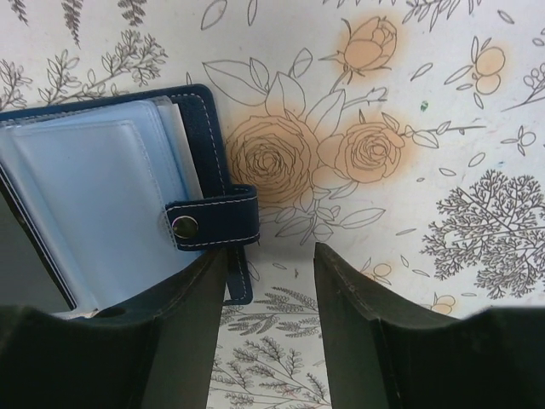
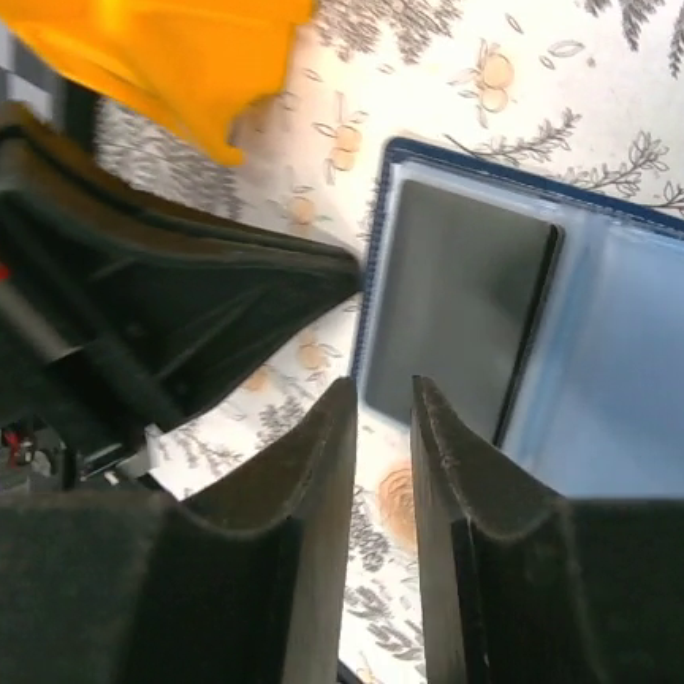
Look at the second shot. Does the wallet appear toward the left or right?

Right.

